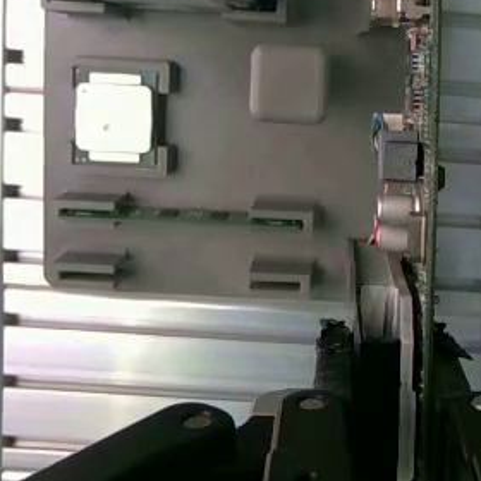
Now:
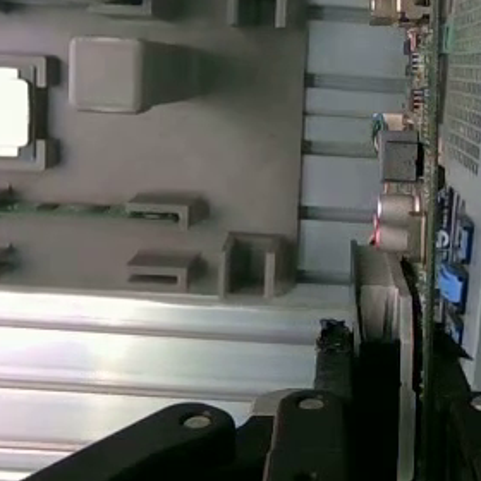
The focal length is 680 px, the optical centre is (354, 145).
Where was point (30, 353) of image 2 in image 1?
[142, 358]
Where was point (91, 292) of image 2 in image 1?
[205, 298]
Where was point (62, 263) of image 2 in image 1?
[178, 269]
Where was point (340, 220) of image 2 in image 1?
[455, 226]
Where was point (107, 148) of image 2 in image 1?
[225, 154]
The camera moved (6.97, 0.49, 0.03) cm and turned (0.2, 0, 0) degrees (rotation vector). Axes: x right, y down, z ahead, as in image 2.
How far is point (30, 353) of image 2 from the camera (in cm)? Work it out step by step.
Same point in image 1: (142, 358)
Lens distortion: small
Without the rotation = (142, 358) rotated by (-0.2, 0, 0) degrees = (142, 361)
Disparity in x = 142 - 30 = 112 px
Pixels from centre = 142 - 354 = -212 px
Depth = (focal length × move right - pixels from centre × move ahead) / disparity = (680 × 6.97 - (-212) × 0.03) / 112 = (4739.6 - (-6.36)) / 112 = 4745.96 / 112 = 42.4 cm
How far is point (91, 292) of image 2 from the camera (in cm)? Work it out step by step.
Same point in image 1: (205, 298)
Lens distortion: small
Without the rotation = (205, 298) rotated by (-0.2, 0, 0) degrees = (205, 300)
Disparity in x = 205 - 91 = 114 px
Pixels from centre = 205 - 354 = -149 px
Depth = (focal length × move right - pixels from centre × move ahead) / disparity = (680 × 6.97 - (-149) × 0.03) / 114 = (4739.6 - (-4.47)) / 114 = 4744.07 / 114 = 41.6 cm
